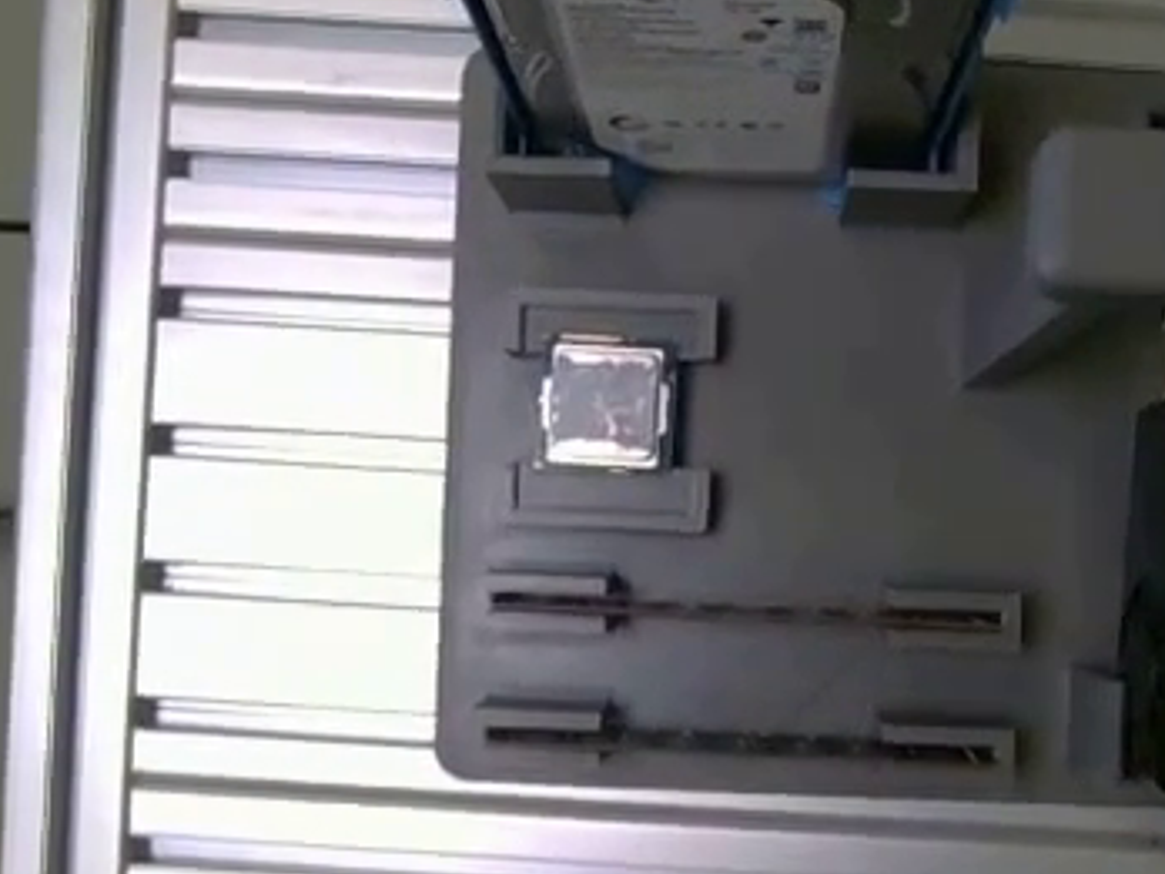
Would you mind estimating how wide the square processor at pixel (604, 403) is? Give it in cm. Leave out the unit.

3.6

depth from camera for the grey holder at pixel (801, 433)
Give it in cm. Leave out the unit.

36.9

